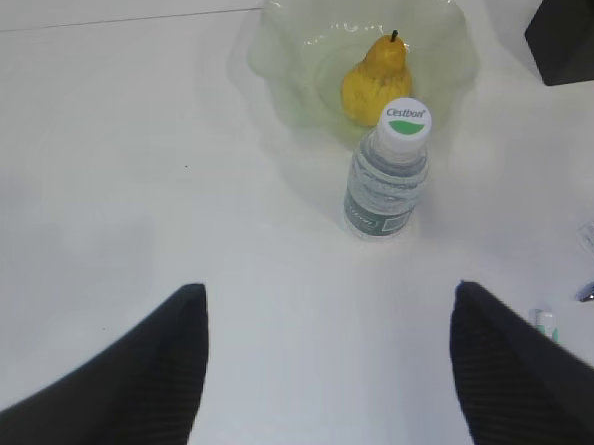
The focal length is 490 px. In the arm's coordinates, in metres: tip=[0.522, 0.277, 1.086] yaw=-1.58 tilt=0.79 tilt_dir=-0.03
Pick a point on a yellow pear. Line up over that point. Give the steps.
Yellow pear: pixel (378, 80)
Where the gripper would land: (313, 381)
Gap right in the picture ≈ 0.053 m
Gap up in the picture ≈ 0.250 m
Picture right, in the arm's axes = (cos(yaw), sin(yaw)) = (cos(-1.58), sin(-1.58)) = (-0.009, -1.000)
Picture up, in the arm's axes = (-sin(yaw), cos(yaw)) = (1.000, -0.009)
Move = gap right × picture right + gap up × picture up = 0.053 × (-0.009, -1.000) + 0.250 × (1.000, -0.009) = (0.250, -0.055) m
New position = tip + move = (0.522, 0.277) + (0.250, -0.055) = (0.772, 0.222) m
Length of the move = √(0.250² + (-0.055)²) = 0.256 m
Lined up to begin with (within 0.02 m)? 0.256 ≥ 0.02, so no
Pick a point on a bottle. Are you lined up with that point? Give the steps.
Bottle: pixel (387, 174)
Where the gripper would land: (313, 381)
Gap right in the picture ≈ 0.046 m
Gap up in the picture ≈ 0.124 m
Picture right, in the arm's axes = (cos(yaw), sin(yaw)) = (cos(-1.58), sin(-1.58)) = (-0.009, -1.000)
Picture up, in the arm's axes = (-sin(yaw), cos(yaw)) = (1.000, -0.009)
Move = gap right × picture right + gap up × picture up = 0.046 × (-0.009, -1.000) + 0.124 × (1.000, -0.009) = (0.124, -0.047) m
New position = tip + move = (0.522, 0.277) + (0.124, -0.047) = (0.646, 0.230) m
Length of the move = √(0.124² + (-0.047)²) = 0.133 m
Lined up (within 0.02 m)? 0.133 ≥ 0.02, so no
